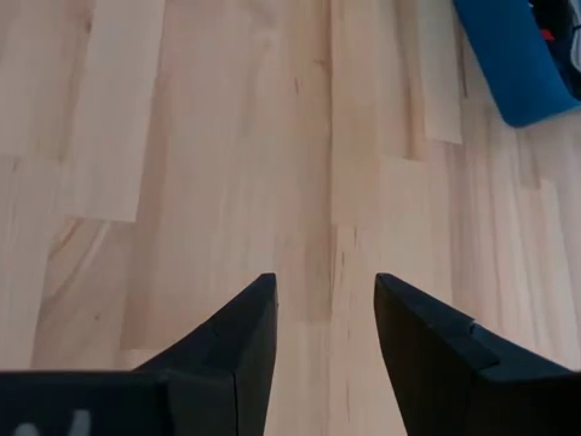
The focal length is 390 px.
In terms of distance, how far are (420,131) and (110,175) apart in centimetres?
25.6

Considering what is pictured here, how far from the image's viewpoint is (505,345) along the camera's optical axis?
67 millimetres

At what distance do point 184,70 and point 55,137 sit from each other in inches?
3.90

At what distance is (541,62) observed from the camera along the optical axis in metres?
0.346

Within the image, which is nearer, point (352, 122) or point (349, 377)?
point (349, 377)

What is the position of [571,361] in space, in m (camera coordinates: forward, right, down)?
(0.350, 0.256, 0.130)

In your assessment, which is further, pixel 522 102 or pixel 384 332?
pixel 522 102

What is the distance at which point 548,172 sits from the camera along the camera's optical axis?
396mm

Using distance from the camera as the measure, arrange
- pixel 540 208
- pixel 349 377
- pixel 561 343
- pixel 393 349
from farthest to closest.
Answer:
pixel 540 208 → pixel 561 343 → pixel 349 377 → pixel 393 349

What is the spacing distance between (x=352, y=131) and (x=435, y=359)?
27.3 cm

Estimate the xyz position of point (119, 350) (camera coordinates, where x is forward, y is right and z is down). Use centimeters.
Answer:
(23.0, -10.1, 7.8)

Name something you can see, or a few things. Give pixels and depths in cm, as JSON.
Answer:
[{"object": "bare pale wooden table", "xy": [151, 144], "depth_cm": 26.6}]

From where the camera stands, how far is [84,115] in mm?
256

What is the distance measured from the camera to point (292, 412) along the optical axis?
256 millimetres

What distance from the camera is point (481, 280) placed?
336mm

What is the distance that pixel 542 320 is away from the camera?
0.349 metres

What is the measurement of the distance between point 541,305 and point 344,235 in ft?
0.678

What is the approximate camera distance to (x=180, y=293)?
25.0 cm
